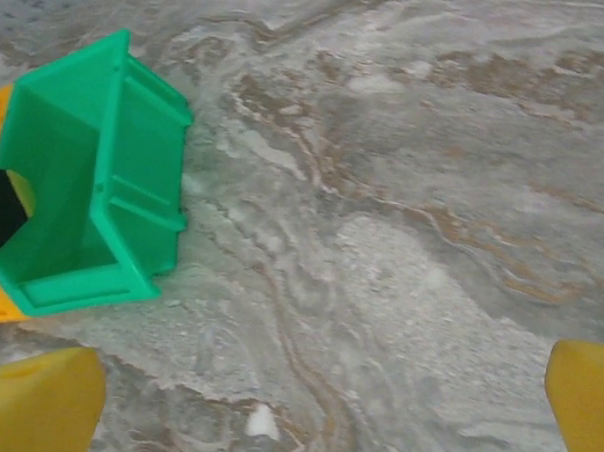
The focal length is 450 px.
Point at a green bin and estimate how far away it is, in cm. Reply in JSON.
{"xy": [59, 128], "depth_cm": 36.2}
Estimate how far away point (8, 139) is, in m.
0.33
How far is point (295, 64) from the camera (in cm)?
34.1
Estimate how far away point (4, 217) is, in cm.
29.5
